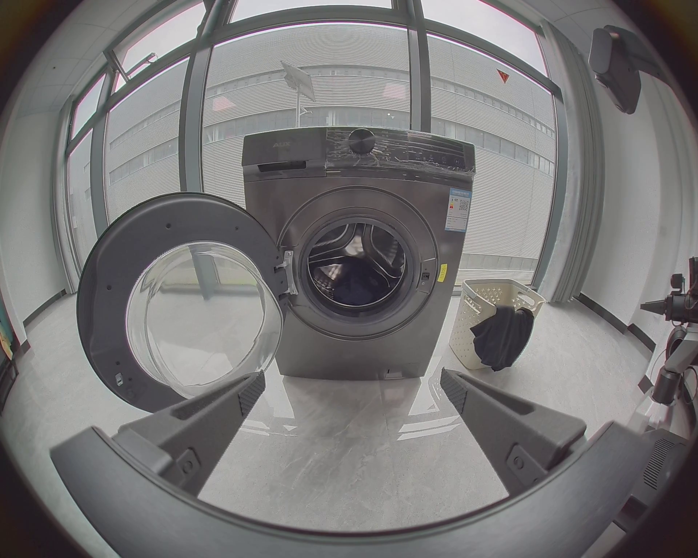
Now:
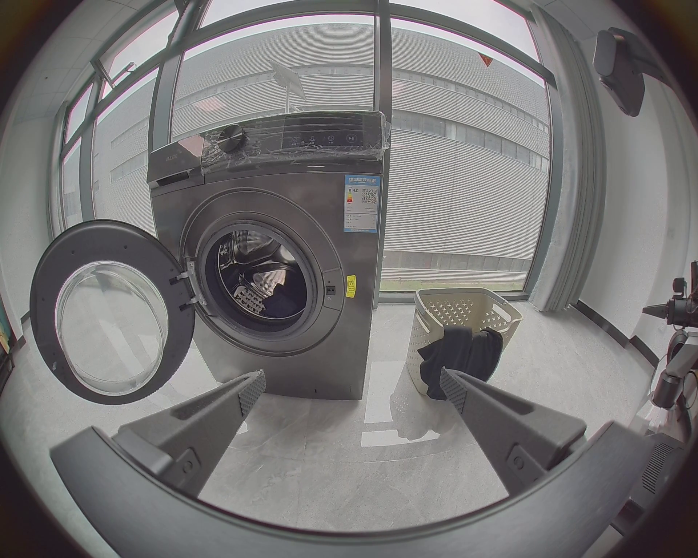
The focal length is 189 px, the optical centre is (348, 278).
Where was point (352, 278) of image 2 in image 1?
[445, 266]
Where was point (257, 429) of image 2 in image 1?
[336, 415]
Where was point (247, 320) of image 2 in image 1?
[332, 308]
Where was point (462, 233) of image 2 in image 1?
[482, 233]
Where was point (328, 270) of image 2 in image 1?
[427, 259]
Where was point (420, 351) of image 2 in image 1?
[472, 329]
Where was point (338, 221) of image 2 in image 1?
[441, 221]
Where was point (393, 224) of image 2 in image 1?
hidden
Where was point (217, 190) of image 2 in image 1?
[339, 184]
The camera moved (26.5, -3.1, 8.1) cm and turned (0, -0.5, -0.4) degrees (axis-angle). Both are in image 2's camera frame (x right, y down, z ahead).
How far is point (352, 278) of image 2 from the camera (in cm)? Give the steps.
Match in image 1: (445, 266)
Lens distortion: too large to triangulate
Depth ~ 41.2 cm
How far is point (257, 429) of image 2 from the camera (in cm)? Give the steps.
Match in image 1: (336, 415)
Lens distortion: too large to triangulate
Depth ~ 48.9 cm
